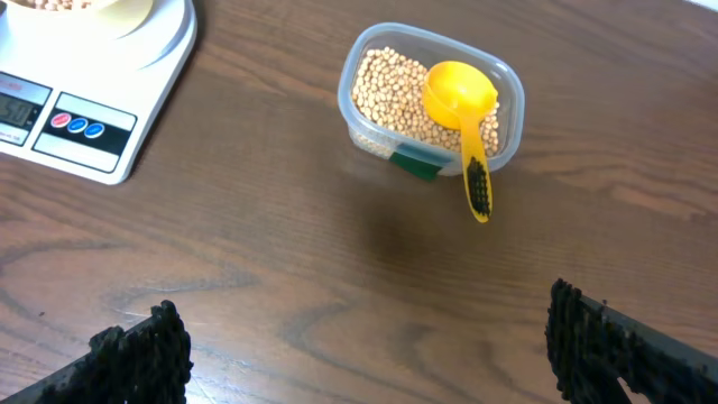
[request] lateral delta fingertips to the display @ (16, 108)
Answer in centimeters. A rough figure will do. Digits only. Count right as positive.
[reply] -28
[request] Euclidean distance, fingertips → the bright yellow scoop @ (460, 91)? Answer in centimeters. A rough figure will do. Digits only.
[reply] 29
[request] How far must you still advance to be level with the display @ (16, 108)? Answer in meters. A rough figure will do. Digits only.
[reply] 0.23
